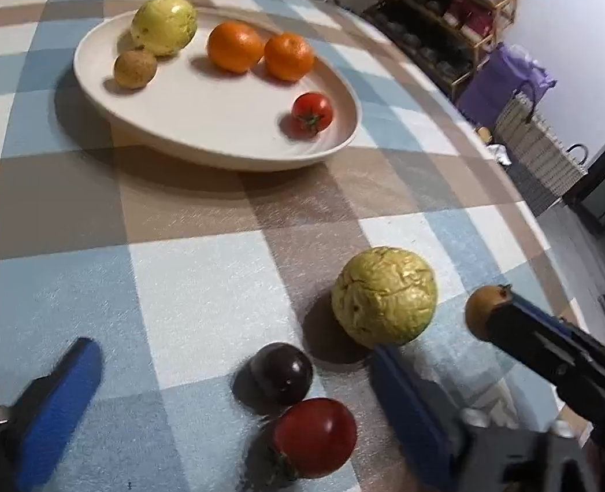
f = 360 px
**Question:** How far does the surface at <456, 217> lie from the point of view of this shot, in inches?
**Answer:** 12.7 in.

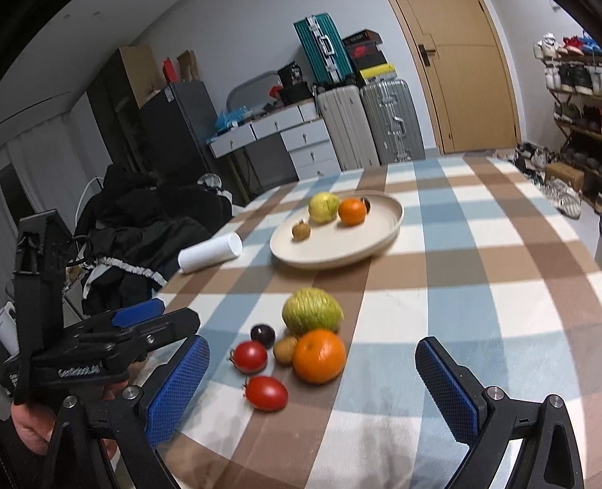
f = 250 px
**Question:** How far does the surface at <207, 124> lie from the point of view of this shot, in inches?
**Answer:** 90.9 in.

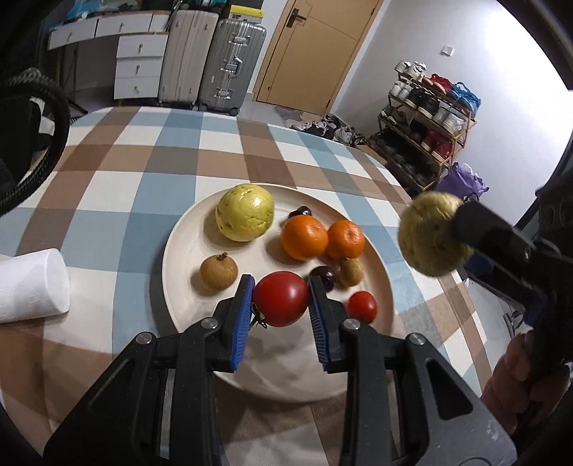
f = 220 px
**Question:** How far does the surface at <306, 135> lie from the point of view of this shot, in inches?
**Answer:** 20.3 in.

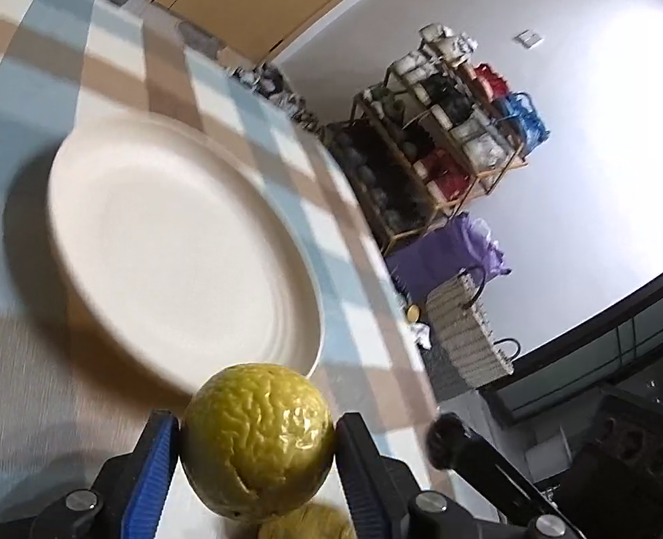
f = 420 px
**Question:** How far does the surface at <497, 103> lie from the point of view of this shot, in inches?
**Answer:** 71.7 in.

